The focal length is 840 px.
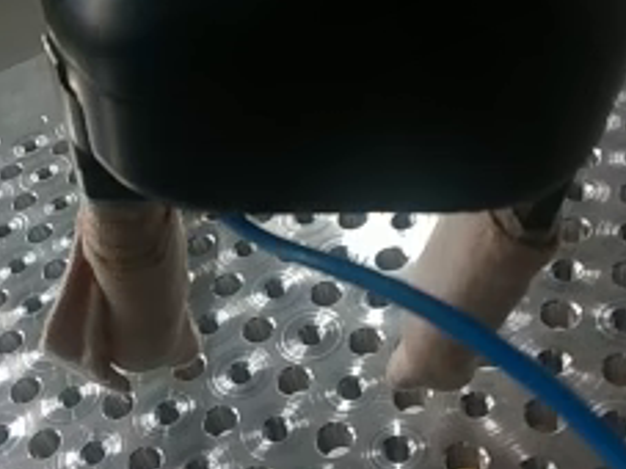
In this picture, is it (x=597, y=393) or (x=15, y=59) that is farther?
(x=15, y=59)

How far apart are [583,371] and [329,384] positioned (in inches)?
2.19

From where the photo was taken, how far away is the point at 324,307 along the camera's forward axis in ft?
0.701

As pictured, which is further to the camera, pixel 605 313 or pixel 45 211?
pixel 45 211

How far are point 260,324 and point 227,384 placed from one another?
0.021 metres

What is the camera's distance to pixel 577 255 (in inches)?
8.28

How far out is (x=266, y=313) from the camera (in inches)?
8.50

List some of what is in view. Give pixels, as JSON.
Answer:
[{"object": "cable", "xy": [500, 357]}]

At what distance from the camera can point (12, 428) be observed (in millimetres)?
204

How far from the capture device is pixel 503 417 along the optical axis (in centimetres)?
18.1

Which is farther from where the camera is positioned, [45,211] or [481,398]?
[45,211]

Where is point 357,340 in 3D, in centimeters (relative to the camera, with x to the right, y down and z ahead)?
(1.1, 2.6, 20.5)

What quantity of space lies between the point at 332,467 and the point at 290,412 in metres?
0.018

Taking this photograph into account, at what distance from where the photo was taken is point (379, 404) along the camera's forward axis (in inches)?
7.43

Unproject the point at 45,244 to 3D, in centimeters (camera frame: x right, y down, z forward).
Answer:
(-8.3, 0.3, 25.5)

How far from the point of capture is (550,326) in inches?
7.83

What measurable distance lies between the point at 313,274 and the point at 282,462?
0.058m

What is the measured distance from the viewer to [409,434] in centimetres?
18.2
